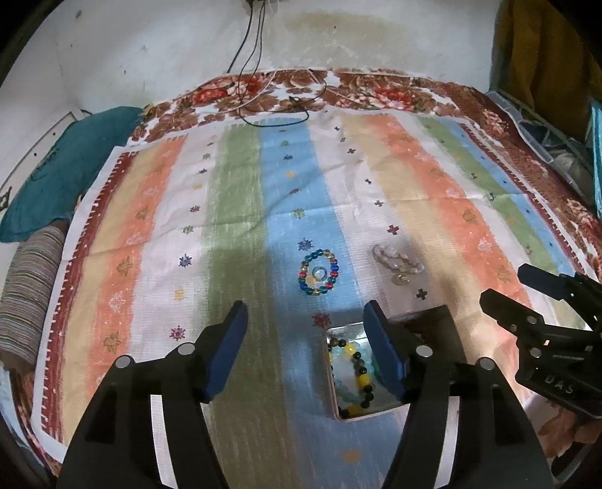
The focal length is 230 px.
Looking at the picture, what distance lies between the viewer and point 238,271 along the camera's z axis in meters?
0.316

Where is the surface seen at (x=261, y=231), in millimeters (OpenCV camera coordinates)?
(-68, -26, 357)

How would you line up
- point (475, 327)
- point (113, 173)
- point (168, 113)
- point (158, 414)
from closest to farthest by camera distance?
point (158, 414) < point (475, 327) < point (113, 173) < point (168, 113)

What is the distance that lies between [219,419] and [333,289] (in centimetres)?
21.9

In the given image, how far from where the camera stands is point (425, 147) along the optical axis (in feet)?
1.708

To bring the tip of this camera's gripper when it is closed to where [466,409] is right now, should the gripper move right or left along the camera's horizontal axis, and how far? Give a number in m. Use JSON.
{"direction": "right", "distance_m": 0.056}

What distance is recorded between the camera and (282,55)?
0.668m

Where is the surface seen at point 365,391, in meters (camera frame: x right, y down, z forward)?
(0.066, 0.156, 0.212)

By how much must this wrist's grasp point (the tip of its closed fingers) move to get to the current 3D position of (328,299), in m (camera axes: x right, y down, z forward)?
(0.030, 0.031, 0.162)

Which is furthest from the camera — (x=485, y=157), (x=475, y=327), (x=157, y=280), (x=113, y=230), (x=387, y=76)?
(x=387, y=76)

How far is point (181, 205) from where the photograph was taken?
39.7 centimetres

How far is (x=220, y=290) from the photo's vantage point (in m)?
0.296

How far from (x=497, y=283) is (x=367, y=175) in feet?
1.050

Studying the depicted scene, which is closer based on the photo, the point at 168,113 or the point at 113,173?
the point at 113,173

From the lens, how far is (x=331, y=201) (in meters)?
0.390

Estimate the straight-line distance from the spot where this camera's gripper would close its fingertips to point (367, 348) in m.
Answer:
0.160

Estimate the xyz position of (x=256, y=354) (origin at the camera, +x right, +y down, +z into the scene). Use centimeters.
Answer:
(-5.7, 12.5, 24.6)

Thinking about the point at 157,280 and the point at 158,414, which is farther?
the point at 157,280

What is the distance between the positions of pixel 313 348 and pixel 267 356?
56 mm

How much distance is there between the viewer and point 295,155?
477mm

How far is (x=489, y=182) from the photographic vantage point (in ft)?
1.483

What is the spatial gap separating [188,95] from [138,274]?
2.527 feet

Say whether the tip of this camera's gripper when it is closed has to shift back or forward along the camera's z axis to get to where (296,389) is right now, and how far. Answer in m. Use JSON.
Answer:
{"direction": "forward", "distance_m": 0.093}

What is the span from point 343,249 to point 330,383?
19.7 centimetres

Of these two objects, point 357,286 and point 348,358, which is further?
point 357,286

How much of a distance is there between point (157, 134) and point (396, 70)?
3.285ft

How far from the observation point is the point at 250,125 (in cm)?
57.6
